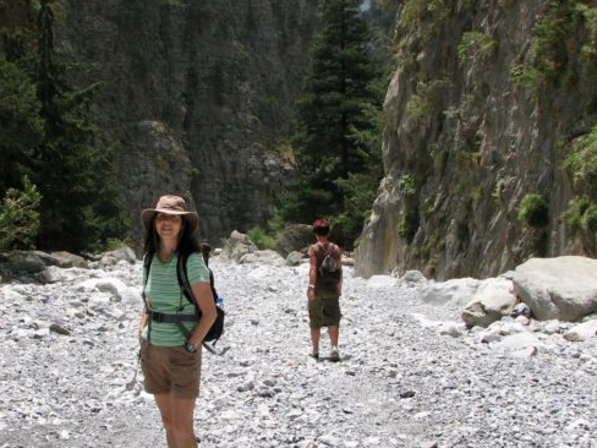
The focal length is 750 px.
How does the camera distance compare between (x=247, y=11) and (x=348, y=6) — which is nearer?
(x=348, y=6)

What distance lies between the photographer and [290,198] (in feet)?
127

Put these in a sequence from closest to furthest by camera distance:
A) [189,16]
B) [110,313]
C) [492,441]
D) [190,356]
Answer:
[190,356] → [492,441] → [110,313] → [189,16]

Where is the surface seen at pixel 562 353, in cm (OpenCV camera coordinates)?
(295, 145, 851)

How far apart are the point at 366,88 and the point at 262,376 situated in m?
31.2

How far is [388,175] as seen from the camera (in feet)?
87.7

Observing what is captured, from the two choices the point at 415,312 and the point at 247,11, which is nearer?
the point at 415,312

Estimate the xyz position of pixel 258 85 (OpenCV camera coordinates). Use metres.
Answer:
(-3.48, -12.09, 65.72)

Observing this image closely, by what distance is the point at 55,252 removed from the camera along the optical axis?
79.3 feet

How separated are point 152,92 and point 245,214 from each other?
12.5 m

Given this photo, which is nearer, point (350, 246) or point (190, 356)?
point (190, 356)

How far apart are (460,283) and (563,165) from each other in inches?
118

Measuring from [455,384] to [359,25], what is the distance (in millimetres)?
32326

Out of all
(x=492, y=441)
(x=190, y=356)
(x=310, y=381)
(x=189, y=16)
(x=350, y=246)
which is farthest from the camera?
(x=189, y=16)

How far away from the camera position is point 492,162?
746 inches

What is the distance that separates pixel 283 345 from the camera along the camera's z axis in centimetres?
987

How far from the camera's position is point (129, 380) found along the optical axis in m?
7.75

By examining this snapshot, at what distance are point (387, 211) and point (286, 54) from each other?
150ft

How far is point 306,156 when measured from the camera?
3826 centimetres

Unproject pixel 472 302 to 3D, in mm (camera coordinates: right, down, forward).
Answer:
(2540, 1152, 11048)

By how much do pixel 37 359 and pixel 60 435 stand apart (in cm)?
258

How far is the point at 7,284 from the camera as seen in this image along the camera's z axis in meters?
15.2

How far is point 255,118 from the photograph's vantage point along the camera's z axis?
64.2 m
